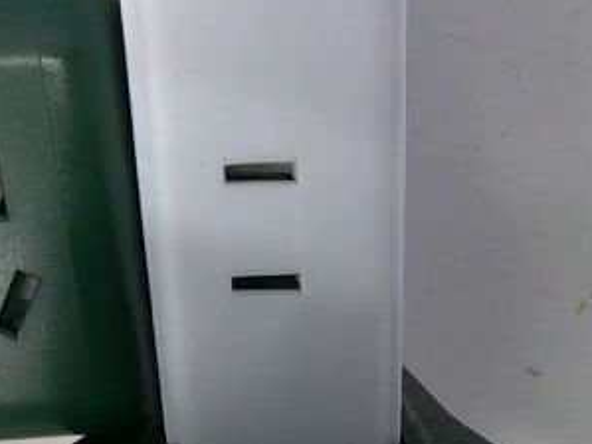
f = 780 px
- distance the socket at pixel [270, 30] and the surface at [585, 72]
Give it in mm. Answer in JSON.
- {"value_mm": 79}
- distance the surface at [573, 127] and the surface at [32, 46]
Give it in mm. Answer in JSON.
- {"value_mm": 98}
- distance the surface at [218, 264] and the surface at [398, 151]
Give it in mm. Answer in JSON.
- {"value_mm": 24}
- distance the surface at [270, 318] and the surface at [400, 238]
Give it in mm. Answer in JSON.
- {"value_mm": 18}
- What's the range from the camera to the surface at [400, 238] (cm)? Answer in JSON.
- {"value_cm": 9.2}
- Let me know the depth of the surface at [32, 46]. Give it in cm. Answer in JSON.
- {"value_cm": 8.6}
